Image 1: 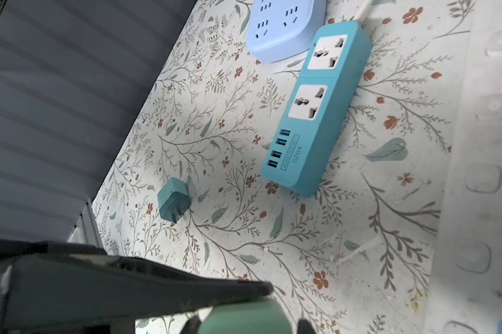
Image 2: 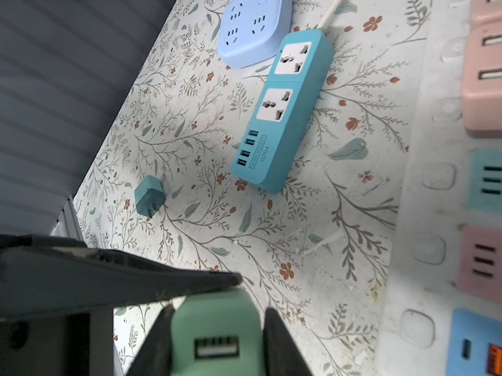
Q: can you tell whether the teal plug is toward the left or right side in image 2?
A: left
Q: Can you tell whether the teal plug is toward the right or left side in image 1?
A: left
